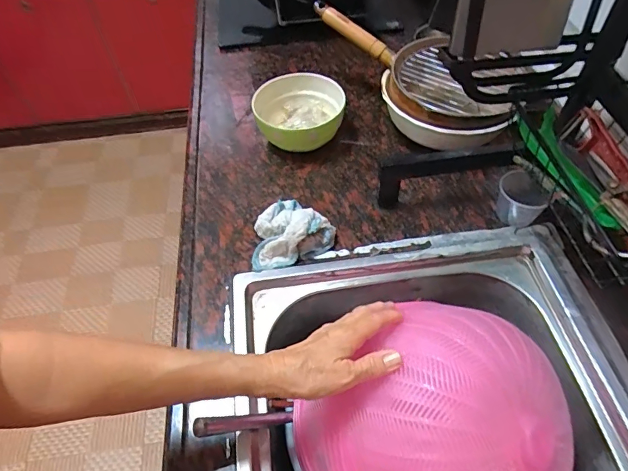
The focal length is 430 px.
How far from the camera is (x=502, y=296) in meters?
0.62

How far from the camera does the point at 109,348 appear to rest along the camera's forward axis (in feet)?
1.10

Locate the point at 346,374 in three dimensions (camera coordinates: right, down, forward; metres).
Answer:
(0.028, 0.120, 0.372)

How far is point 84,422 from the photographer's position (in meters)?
1.21

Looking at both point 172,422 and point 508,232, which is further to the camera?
point 508,232

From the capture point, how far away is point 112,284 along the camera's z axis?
1647 millimetres

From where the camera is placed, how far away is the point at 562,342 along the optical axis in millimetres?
538

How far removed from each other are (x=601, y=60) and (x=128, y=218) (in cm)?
157.1

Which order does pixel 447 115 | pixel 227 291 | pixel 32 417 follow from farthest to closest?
1. pixel 447 115
2. pixel 227 291
3. pixel 32 417

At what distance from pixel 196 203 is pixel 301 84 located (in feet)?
0.93

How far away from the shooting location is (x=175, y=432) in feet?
1.53

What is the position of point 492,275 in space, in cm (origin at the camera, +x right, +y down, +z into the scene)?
(24.5, 5.5, 59.1)

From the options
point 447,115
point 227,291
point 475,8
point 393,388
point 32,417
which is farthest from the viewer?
point 447,115

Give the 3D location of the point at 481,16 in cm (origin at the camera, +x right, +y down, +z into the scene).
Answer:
(16.5, -21.7, 42.5)

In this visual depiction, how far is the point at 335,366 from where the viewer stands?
0.37 meters

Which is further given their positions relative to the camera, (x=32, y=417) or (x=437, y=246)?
(x=437, y=246)

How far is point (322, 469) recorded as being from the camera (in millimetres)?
440

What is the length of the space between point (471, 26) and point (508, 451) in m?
0.40

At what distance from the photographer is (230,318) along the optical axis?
1.829 ft

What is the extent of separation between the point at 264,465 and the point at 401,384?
0.625 ft

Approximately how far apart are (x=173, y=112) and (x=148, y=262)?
908 mm

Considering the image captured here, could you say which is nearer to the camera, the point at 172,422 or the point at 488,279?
the point at 172,422

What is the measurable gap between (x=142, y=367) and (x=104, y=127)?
207.6cm
